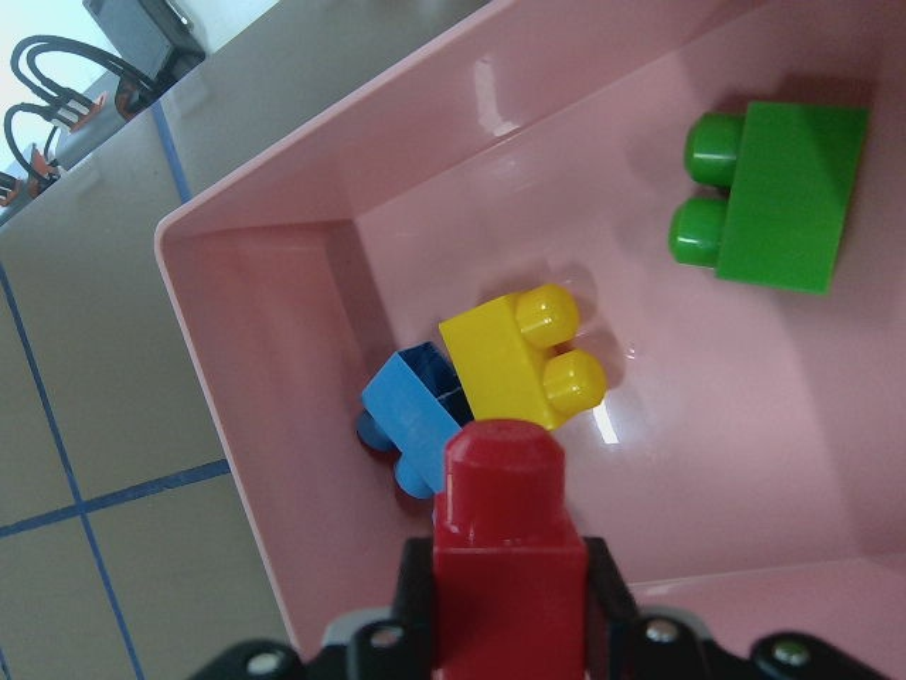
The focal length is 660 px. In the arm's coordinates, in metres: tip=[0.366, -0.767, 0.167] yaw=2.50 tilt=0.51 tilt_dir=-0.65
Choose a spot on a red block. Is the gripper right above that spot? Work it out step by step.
Red block: at (511, 558)
Spot straight below the gripper: (504, 577)
Offset right in the picture ~ 0.012 m
Offset up in the picture ~ 0.016 m
Picture right, in the arm's axes = (cos(yaw), sin(yaw)) = (cos(2.50), sin(2.50)) = (-0.801, 0.598)
Picture up, in the arm's axes = (-sin(yaw), cos(yaw)) = (-0.598, -0.801)
Move = offset right * picture right + offset up * picture up = 0.012 * (-0.801, 0.598) + 0.016 * (-0.598, -0.801) = (-0.019, -0.006) m
Target = tip + move = (0.366, -0.767) + (-0.019, -0.006) = (0.347, -0.773) m
Length of the move = sqrt((-0.019)**2 + (-0.006)**2) = 0.01992 m
Lined up (within 0.02 m)? 0.01992 < 0.02, so yes
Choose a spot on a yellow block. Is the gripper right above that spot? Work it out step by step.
Yellow block: at (501, 343)
Spot straight below the gripper: (504, 577)
Offset right in the picture ~ -0.059 m
Offset up in the picture ~ 0.042 m
Picture right, in the arm's axes = (cos(yaw), sin(yaw)) = (cos(2.50), sin(2.50)) = (-0.801, 0.598)
Picture up, in the arm's axes = (-sin(yaw), cos(yaw)) = (-0.598, -0.801)
Move = offset right * picture right + offset up * picture up = -0.059 * (-0.801, 0.598) + 0.042 * (-0.598, -0.801) = (0.022, -0.069) m
Target = tip + move = (0.366, -0.767) + (0.022, -0.069) = (0.388, -0.836) m
Length of the move = sqrt(0.022**2 + (-0.069)**2) = 0.072 m
Lined up (within 0.02 m)? 0.072 >= 0.02, so no
